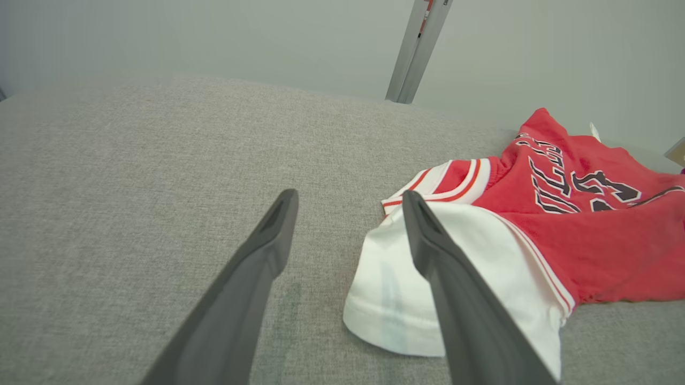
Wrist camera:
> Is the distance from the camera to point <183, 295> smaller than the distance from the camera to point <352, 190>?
Yes
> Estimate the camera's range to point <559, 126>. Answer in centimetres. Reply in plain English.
It's 31.9 cm away.
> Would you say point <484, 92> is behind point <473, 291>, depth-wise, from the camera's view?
Yes
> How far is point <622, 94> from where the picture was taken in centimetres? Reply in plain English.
Roughly 68.5 cm from the viewpoint.
